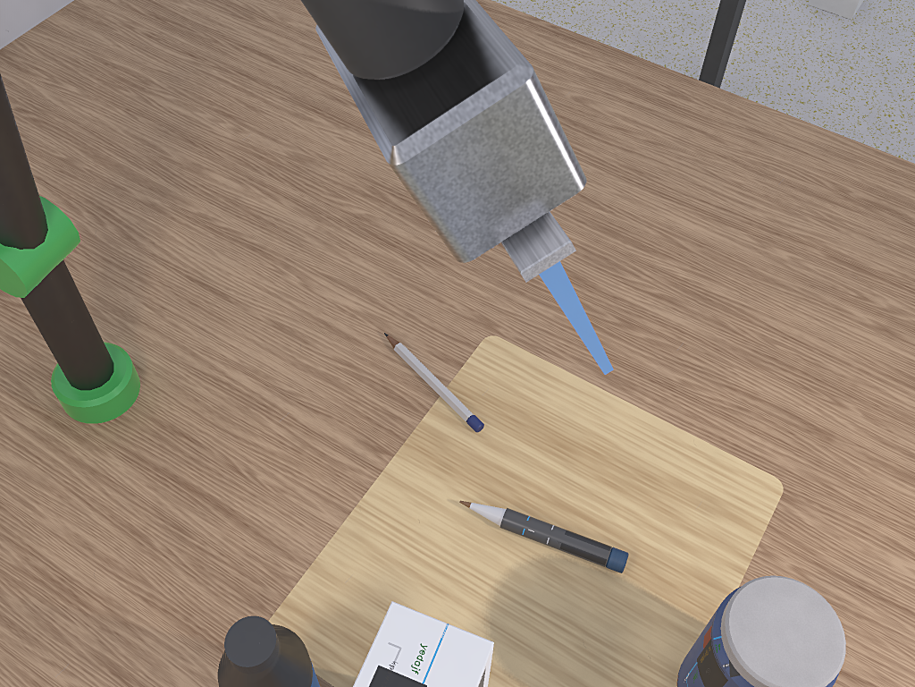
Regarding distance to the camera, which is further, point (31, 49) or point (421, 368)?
point (31, 49)

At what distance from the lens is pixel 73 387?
810 mm

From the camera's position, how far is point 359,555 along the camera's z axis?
761 mm

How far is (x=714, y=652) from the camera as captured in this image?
60.3cm

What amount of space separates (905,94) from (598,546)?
76.26 inches

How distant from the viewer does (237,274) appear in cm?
93.4

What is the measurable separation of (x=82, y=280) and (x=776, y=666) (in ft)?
2.34

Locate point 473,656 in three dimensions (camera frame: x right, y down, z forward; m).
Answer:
(0.009, 0.179, 0.538)

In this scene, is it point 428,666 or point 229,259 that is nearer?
point 428,666

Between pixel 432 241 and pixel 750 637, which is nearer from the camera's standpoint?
pixel 750 637

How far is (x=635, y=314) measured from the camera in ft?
2.99

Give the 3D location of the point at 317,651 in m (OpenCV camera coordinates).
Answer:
(-0.106, 0.234, 0.714)

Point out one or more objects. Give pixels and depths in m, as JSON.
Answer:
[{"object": "jar", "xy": [768, 640], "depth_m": 0.584}, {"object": "marker", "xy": [553, 536], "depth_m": 0.755}]

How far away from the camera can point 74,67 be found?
111.8 centimetres

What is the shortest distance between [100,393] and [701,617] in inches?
20.96

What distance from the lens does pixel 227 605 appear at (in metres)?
0.73

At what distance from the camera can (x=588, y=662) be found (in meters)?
0.71
